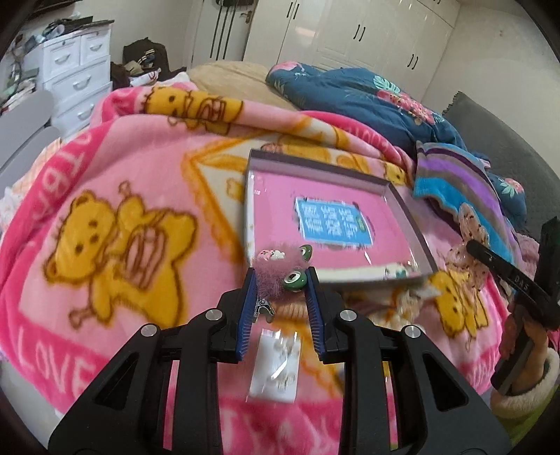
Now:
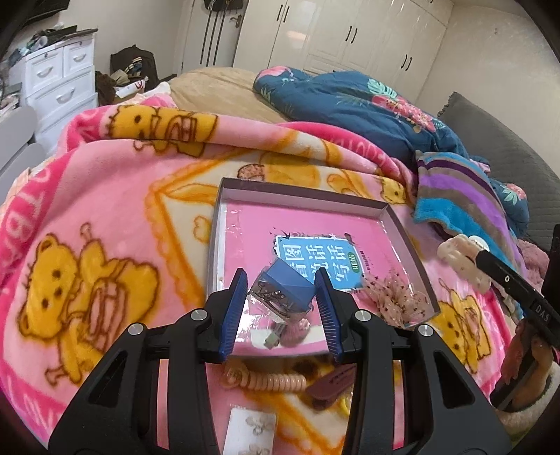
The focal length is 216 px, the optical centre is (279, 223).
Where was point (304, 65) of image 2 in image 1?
[313, 62]
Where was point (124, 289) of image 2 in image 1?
[164, 233]
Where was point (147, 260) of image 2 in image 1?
[185, 210]
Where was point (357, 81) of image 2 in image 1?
[364, 77]
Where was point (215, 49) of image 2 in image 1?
[225, 44]
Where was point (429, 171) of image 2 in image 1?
[427, 156]
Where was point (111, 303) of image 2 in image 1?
[149, 245]
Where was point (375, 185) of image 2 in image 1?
[378, 167]
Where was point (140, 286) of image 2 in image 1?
[178, 231]
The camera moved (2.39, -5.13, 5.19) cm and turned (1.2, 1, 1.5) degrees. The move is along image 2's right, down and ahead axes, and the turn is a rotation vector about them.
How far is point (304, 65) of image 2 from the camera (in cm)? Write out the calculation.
Match in image 1: (313, 62)
Lens distortion: too large to triangulate
Depth by eye ~ 201.7 cm
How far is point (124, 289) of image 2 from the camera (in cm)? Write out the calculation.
Match in image 1: (164, 233)
Lens distortion: too large to triangulate
Depth by eye ~ 18.3 cm
